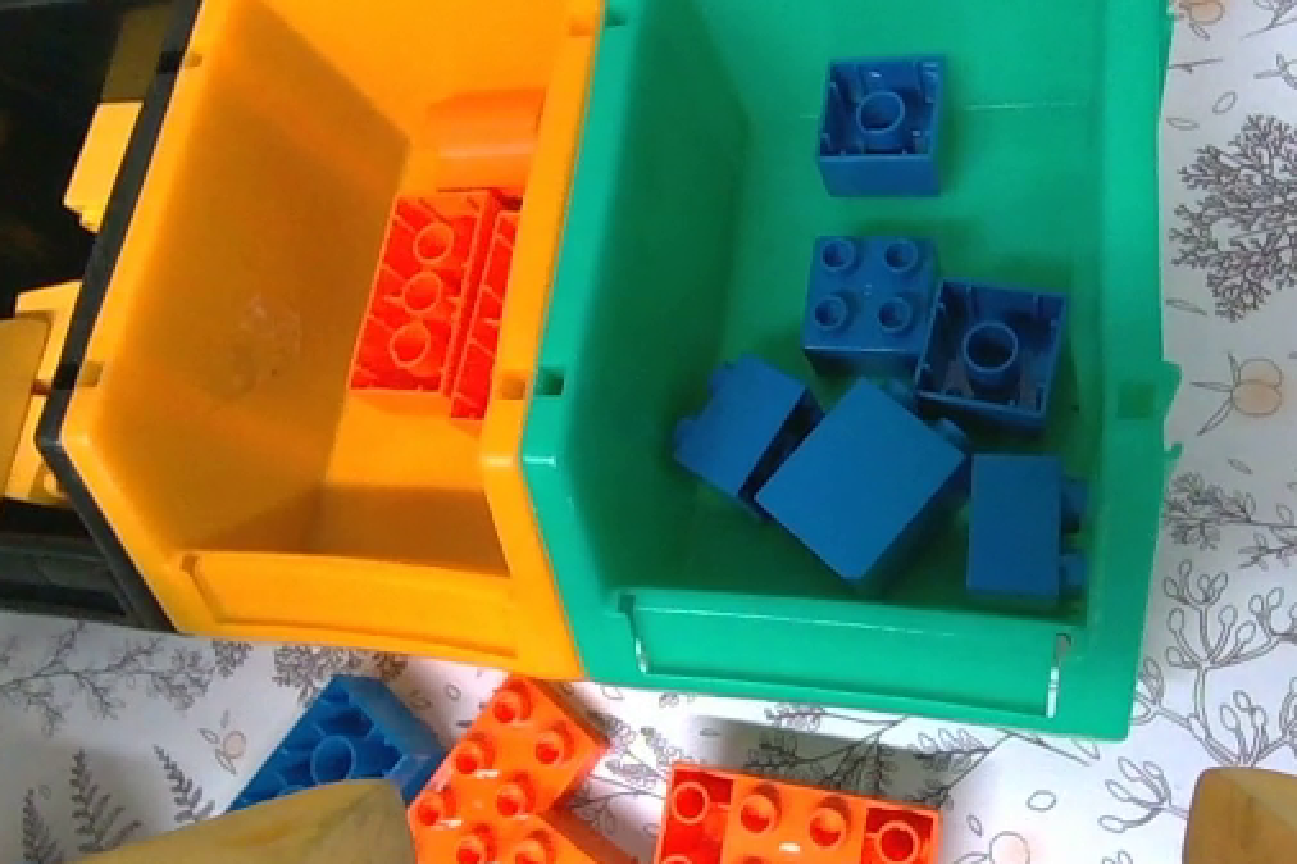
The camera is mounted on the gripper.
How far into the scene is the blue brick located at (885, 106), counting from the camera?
10.5in

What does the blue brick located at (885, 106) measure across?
1.2in

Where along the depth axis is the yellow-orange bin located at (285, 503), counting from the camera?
11.3in

